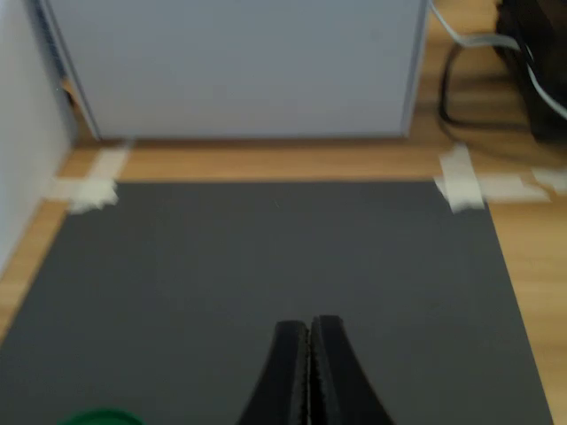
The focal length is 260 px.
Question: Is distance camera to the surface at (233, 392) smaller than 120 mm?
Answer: nope

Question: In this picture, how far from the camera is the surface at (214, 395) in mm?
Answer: 233 mm

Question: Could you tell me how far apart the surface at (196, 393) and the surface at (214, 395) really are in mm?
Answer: 29 mm

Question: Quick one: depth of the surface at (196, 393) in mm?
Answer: 226 mm

